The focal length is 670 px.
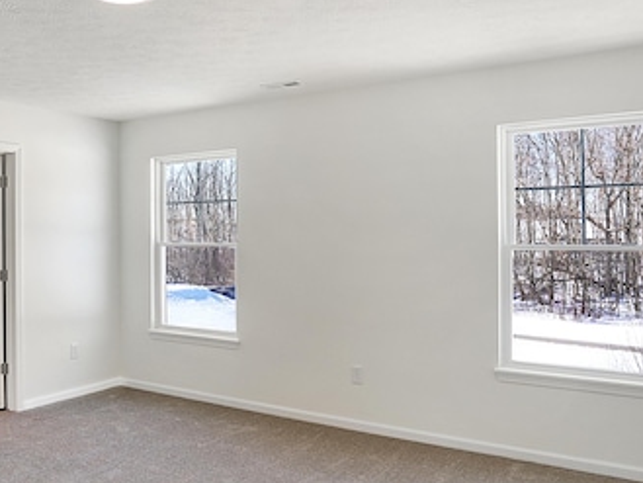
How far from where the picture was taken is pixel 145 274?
5647 mm

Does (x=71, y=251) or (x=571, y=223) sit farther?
(x=71, y=251)

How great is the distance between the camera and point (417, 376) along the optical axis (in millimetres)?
4527

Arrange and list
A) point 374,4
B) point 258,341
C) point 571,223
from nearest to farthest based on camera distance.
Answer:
1. point 374,4
2. point 571,223
3. point 258,341

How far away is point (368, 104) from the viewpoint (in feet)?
15.2

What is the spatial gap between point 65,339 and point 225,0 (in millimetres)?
3476

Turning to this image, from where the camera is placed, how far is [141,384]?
18.6 ft

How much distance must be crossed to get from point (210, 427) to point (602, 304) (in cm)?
260

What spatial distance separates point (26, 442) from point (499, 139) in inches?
140

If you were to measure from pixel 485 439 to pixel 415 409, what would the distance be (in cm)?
45

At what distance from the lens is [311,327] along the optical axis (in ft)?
16.1

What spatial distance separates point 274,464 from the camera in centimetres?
397

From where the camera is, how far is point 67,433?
4369 mm

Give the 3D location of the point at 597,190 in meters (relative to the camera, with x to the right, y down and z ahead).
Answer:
(1.54, -0.29, 4.12)

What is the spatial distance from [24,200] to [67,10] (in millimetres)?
2463

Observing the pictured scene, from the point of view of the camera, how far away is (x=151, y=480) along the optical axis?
362cm

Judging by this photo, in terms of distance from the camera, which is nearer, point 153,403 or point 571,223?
point 571,223

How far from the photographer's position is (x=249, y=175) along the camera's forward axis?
202 inches

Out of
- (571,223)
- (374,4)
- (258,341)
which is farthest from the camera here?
(258,341)

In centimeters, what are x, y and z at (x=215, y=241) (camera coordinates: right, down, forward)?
(-88, 0, 542)

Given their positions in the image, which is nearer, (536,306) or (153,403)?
(536,306)

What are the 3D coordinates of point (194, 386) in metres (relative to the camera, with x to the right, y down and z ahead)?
(-1.05, 1.19, 5.42)

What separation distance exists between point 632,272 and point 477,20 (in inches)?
68.4
